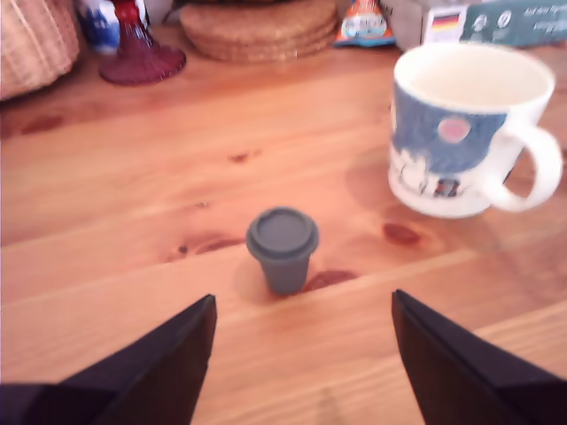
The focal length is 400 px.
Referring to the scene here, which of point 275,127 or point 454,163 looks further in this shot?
point 275,127

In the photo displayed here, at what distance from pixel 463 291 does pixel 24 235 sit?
10.50 inches

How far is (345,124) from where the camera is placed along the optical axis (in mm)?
337

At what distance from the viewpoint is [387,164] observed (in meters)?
0.29

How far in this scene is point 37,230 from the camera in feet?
0.86

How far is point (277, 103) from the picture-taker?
36.8cm

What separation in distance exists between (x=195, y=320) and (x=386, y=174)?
20.6cm

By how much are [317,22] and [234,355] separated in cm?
37.3

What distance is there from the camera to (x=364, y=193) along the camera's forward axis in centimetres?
27.2

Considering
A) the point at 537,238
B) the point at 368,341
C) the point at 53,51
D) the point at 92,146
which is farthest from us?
the point at 53,51

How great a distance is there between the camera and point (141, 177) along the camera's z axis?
29.7 centimetres

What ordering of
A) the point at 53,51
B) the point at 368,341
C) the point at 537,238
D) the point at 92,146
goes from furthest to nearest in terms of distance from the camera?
the point at 53,51 → the point at 92,146 → the point at 537,238 → the point at 368,341

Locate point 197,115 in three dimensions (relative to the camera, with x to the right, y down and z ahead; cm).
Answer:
(-8.0, -8.6, 35.9)

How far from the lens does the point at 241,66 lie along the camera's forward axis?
1.408 ft

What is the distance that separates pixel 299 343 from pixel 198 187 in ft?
0.46

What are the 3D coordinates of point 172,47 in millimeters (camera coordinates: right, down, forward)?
(-129, -186, 455)

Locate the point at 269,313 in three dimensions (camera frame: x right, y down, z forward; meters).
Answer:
(-0.009, 0.053, 0.208)

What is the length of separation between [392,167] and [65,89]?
0.34 metres

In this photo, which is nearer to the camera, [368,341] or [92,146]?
[368,341]

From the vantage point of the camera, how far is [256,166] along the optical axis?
0.982 feet

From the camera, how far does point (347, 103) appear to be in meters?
0.36

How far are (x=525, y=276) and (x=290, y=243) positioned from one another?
132 mm

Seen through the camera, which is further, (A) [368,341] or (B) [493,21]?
(B) [493,21]
